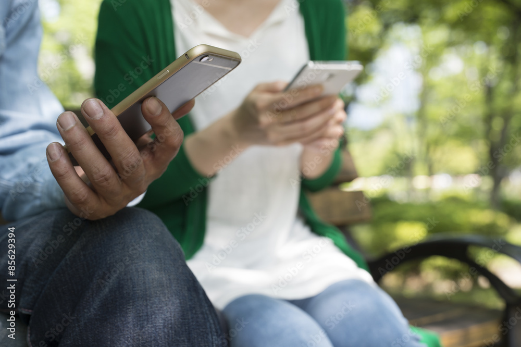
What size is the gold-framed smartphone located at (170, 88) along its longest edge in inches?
5.3 inches

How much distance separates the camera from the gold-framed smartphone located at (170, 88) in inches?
17.7 inches

